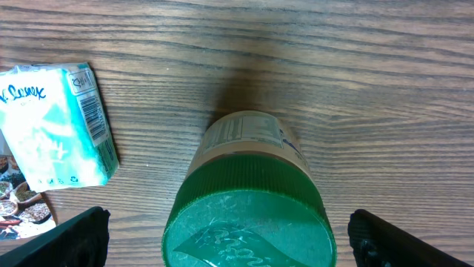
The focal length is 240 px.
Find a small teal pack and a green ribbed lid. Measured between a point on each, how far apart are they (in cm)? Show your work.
Small teal pack: pixel (53, 119), depth ≈ 13.5 cm
Green ribbed lid: pixel (247, 221), depth ≈ 7.9 cm
Offset across the image ≈ 11.3 cm
Depth offset = 13.5 - 7.9 = 5.6 cm
Total distance = √(offset across the image² + depth offset²) = √(11.3² + 5.6²) = 12.6 cm
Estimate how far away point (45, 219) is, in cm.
19.1
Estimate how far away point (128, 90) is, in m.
0.15
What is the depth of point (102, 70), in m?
0.15
